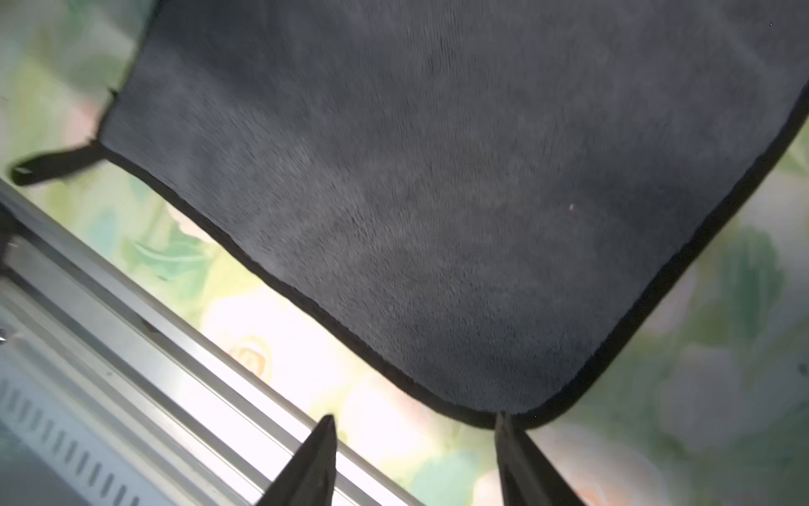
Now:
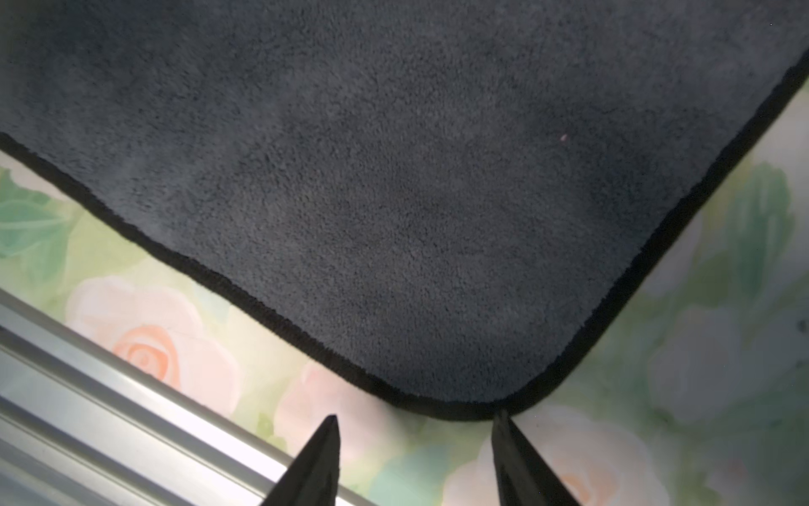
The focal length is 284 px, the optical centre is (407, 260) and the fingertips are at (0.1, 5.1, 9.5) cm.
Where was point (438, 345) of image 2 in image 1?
[471, 364]
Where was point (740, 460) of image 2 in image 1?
[752, 492]
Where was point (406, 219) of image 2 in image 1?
[449, 264]
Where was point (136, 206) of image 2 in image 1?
[261, 249]
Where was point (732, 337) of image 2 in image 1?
[734, 374]
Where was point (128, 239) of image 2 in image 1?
[250, 271]
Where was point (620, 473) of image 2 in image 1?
[634, 493]
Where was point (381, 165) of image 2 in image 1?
[431, 225]
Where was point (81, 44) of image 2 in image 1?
[237, 143]
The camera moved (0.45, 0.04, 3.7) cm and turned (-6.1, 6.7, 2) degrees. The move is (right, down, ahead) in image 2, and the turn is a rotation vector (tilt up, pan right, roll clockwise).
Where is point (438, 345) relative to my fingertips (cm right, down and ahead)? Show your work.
In image 1: (471, 364)
Lens distortion: small, but non-square pixels can throw off triangulation
Estimated depth ≈ 11.5 cm
Right of the camera ≈ 1.3 cm
Down from the camera ≈ 3.2 cm
Offset = (right, down, depth) - fingertips = (1.3, 3.2, 11.5) - (0.1, 5.1, 9.5) = (1.2, -1.9, 2.0) cm
Would closing now pinch that exact spot? no
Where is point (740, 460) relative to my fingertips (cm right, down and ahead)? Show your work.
In image 1: (752, 492)
Lens distortion: small
Without the rotation = (752, 492) rotated by (6.1, -6.7, -2) degrees = (667, 414)
Parallax in x = 667 - 740 = -73 px
Pixels from centre = 667 - 407 = 260 px
Depth = (focal length · move right - pixels from centre · move ahead) / parallax = (284 · 0.45 - 260 · 3.7) / (-73) = (127.8 - 962) / (-73) = -834.2 / (-73) = 11.4 cm
Right of the camera ≈ 13.5 cm
Down from the camera ≈ 7.5 cm
Offset = (right, down, depth) - fingertips = (13.5, 7.5, 11.4) - (0.1, 5.1, 9.5) = (13.4, 2.4, 1.9) cm
Would closing now pinch that exact spot? no
